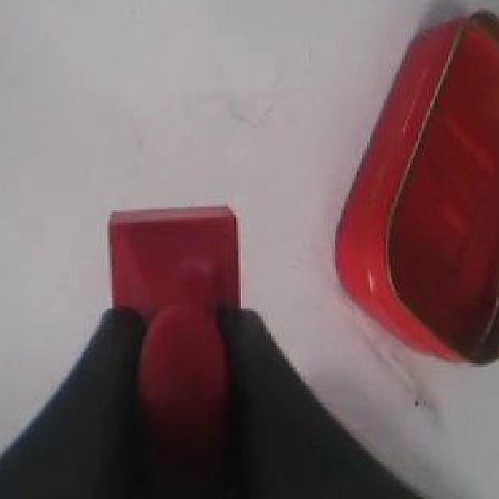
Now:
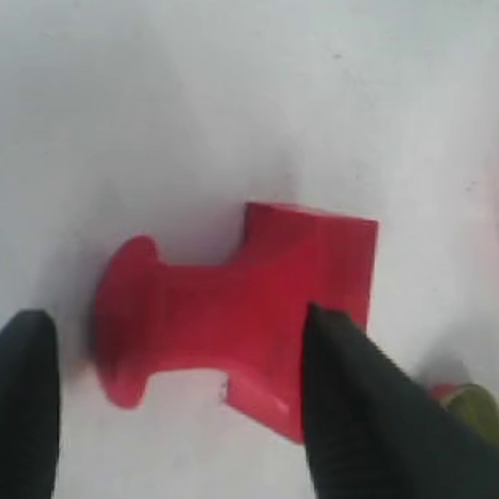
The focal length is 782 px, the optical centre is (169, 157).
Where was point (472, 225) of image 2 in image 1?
[307, 292]
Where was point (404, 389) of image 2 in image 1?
on the gripper
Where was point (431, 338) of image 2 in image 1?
hidden
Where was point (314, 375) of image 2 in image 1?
on the gripper
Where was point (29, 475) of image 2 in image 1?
on the gripper
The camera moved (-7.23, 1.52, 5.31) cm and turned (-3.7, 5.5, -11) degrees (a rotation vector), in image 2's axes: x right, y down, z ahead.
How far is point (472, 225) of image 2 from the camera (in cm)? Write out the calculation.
Match in image 1: (307, 292)
Lens distortion: small
With the camera's turn undone = (307, 292) rotated by (3.7, -5.5, 11) degrees = (207, 256)
Disparity in x = 207 - 472 = -265 px
Pixels from centre = 207 - 169 = 38 px
Depth = (focal length * move right - pixels from centre * move ahead) / disparity = (782 * (-7.23) - 38 * 5.31) / (-265) = (-5653.86 - 201.78) / (-265) = -5855.64 / (-265) = 22.1 cm
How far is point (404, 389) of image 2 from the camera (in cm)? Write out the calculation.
Match in image 1: it moves with the camera, so can't triangulate
Depth ≈ 9.1 cm
